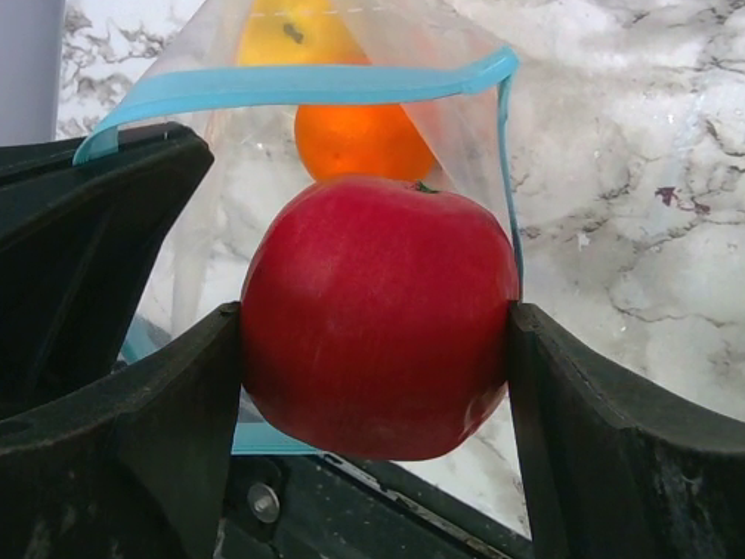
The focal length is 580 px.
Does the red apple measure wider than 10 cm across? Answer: No
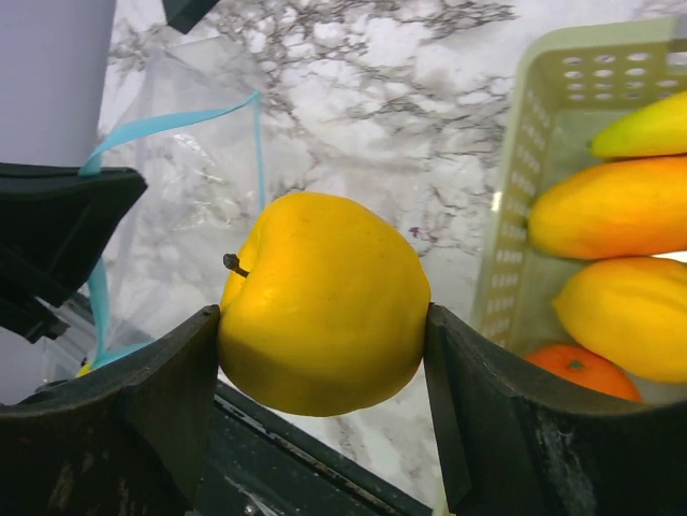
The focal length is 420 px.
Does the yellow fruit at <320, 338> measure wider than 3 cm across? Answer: Yes
